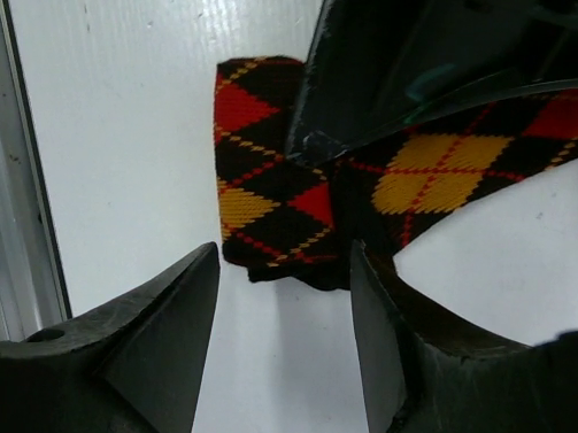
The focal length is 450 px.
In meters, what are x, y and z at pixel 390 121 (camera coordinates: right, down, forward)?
(0.034, -0.032, 0.150)

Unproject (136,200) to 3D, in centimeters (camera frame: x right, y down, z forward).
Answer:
(-7.0, -0.7, 20.8)

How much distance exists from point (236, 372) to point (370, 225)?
10.0 cm

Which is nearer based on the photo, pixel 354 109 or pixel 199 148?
pixel 354 109

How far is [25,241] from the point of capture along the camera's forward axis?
21.8cm

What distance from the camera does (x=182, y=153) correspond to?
0.656 ft

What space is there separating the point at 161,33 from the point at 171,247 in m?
0.094

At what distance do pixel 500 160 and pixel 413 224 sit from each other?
43 mm

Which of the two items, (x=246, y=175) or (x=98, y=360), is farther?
(x=246, y=175)

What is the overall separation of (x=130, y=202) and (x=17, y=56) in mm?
81

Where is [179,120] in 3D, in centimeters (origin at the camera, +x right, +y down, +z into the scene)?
(-4.8, -4.2, 19.7)

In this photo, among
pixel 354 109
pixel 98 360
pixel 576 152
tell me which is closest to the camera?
pixel 98 360

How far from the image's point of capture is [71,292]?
222mm

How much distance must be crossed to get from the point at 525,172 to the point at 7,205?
0.230 metres

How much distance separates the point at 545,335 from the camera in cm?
20.0

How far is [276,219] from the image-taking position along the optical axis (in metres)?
0.186

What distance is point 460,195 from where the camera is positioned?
0.184 meters

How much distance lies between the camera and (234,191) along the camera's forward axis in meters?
0.185

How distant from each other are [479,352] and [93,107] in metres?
0.189

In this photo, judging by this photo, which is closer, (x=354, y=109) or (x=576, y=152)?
(x=354, y=109)

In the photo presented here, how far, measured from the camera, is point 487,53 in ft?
0.410

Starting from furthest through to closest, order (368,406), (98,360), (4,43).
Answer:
1. (4,43)
2. (368,406)
3. (98,360)

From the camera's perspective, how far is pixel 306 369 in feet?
0.714
